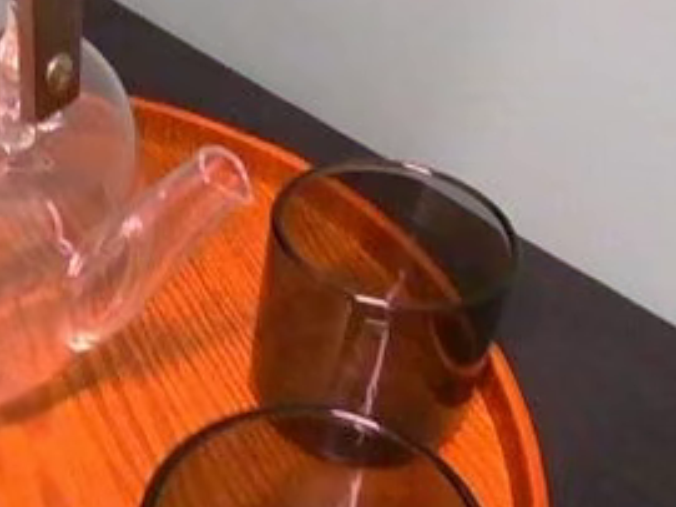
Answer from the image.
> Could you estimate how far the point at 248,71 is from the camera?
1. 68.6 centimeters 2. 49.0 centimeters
2
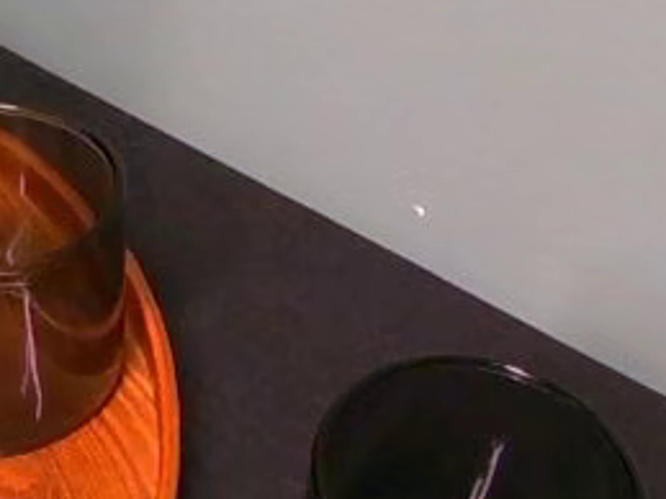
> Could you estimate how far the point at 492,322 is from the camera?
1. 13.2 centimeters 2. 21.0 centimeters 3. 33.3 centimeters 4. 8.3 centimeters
3
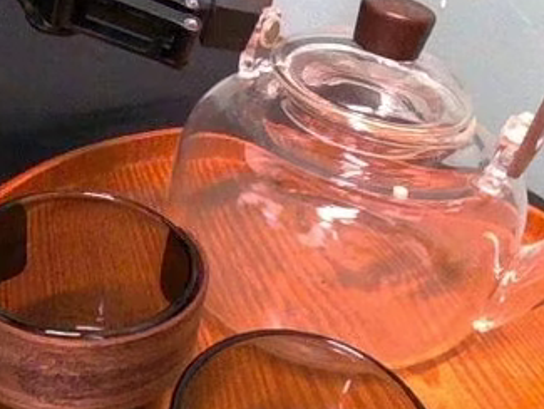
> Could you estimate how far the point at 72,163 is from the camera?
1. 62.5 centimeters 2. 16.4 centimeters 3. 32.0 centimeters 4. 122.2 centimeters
3
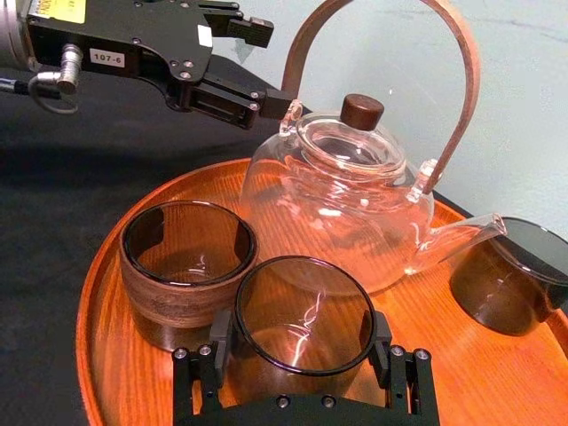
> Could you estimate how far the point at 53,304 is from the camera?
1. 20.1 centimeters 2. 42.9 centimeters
1
